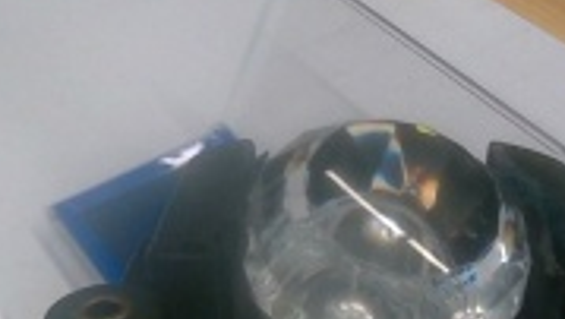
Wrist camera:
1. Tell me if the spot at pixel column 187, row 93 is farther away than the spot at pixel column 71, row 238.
Yes.
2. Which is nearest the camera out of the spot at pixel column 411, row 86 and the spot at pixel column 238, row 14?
The spot at pixel column 411, row 86.
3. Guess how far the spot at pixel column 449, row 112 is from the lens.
240 mm.
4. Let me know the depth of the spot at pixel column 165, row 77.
364 mm.
